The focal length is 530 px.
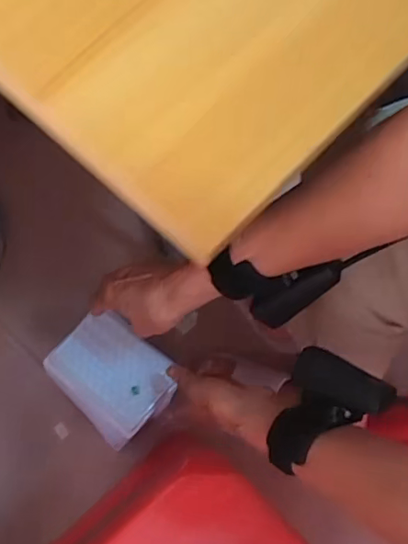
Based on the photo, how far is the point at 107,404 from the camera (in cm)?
54.4

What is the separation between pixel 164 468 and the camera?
545 mm

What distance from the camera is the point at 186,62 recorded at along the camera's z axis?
0.852ft

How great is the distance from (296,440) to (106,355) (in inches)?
9.71

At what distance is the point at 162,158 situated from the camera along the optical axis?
9.33 inches

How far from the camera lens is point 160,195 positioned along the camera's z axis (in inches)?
9.22

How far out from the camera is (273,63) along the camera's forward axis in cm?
26.8

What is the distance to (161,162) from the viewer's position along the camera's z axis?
0.776 ft

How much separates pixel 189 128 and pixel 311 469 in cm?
25.4

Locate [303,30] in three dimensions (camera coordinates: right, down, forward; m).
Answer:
(0.042, -0.106, 0.277)

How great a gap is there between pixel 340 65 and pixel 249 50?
4.2 centimetres

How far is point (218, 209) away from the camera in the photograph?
0.772 feet

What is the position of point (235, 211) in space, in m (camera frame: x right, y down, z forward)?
(0.011, -0.022, 0.236)

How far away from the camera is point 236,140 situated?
246 mm

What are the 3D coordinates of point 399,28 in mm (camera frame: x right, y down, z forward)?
(86, -107, 285)
